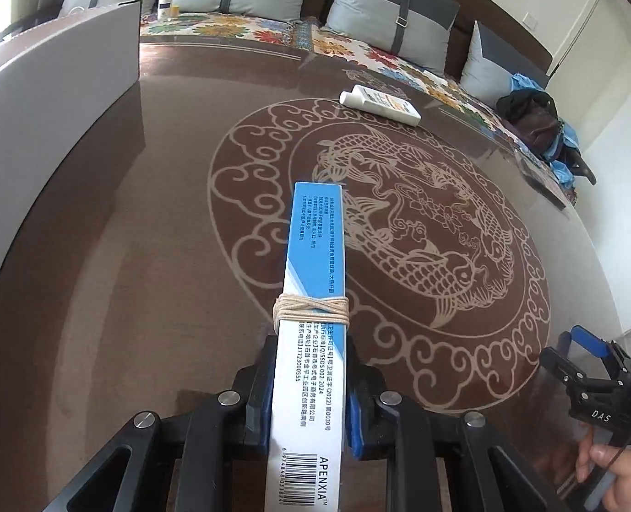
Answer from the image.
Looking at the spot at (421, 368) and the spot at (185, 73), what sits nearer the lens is the spot at (421, 368).
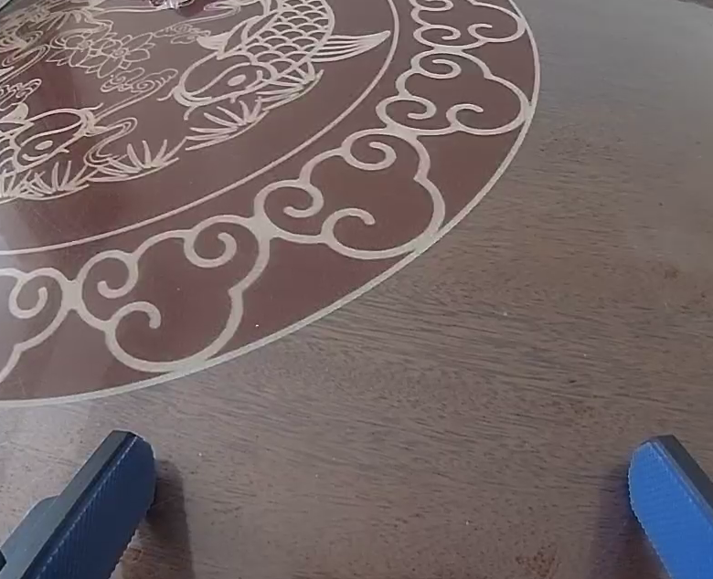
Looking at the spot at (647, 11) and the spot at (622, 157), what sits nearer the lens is the spot at (622, 157).
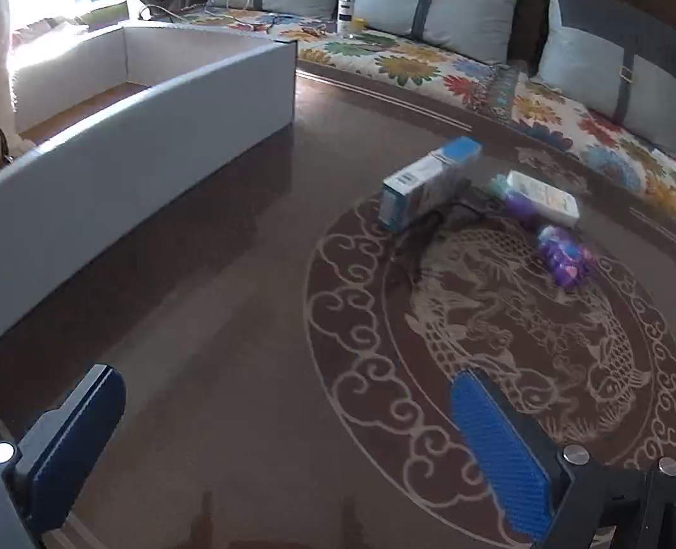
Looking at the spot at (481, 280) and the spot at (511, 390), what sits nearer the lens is the spot at (511, 390).
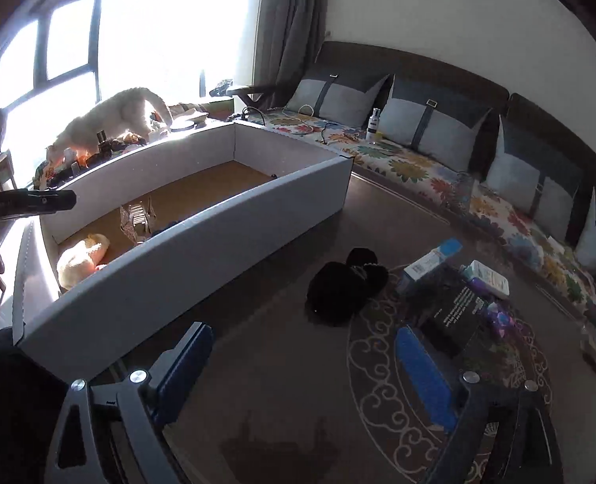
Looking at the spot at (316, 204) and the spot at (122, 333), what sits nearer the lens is the spot at (122, 333).
